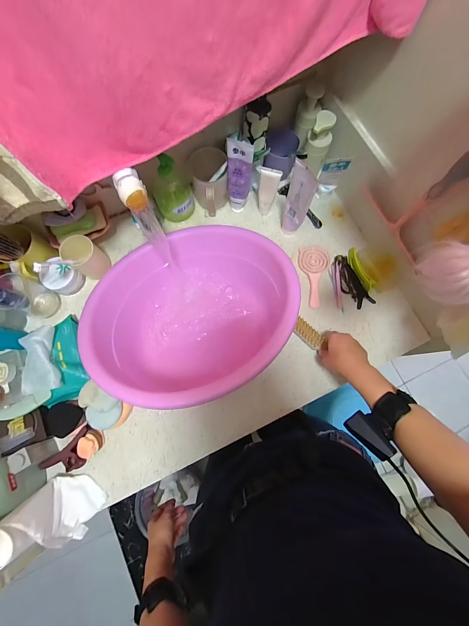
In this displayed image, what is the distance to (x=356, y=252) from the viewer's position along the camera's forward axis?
0.612 metres

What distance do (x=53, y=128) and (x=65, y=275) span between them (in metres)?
0.323

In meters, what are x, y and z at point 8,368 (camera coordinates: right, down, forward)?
(-0.424, 0.104, 0.503)

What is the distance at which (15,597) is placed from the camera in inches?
47.13

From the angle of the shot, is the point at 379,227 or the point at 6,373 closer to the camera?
the point at 6,373

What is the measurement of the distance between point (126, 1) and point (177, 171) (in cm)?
34.8

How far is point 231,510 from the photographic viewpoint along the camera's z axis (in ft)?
1.159

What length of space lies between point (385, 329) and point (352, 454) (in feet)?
0.932

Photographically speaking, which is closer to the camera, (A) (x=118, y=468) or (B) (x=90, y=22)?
(B) (x=90, y=22)

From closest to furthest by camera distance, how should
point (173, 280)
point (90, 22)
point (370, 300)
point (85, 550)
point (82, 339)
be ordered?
point (90, 22), point (82, 339), point (370, 300), point (173, 280), point (85, 550)

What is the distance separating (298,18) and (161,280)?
19.65 inches

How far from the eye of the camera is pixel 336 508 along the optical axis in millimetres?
320

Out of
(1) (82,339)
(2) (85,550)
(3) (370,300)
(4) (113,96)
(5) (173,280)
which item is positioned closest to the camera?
(4) (113,96)

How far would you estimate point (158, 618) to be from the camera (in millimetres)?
369

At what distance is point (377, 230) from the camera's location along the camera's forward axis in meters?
0.608

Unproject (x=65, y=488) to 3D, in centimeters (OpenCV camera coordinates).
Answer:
(-32.1, 33.2, 50.8)

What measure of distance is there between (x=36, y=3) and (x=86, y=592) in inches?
76.48

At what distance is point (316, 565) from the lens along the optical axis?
30.5 centimetres

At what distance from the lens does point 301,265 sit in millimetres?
618

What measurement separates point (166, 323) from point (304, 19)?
56.3 cm

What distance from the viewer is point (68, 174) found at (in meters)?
0.368

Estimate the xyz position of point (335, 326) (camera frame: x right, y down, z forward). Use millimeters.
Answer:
(222, 29, 590)

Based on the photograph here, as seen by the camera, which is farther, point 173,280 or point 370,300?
point 173,280
